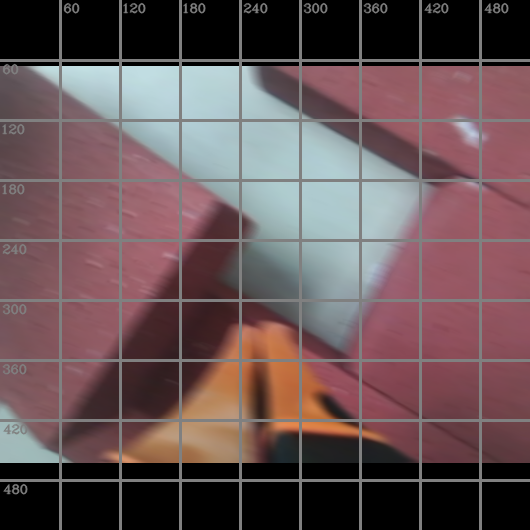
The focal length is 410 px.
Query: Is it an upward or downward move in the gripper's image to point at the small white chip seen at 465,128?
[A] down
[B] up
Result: [B]
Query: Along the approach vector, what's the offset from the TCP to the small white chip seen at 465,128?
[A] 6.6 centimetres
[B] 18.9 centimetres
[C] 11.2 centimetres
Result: [C]
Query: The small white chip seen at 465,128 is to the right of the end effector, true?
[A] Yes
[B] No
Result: [A]
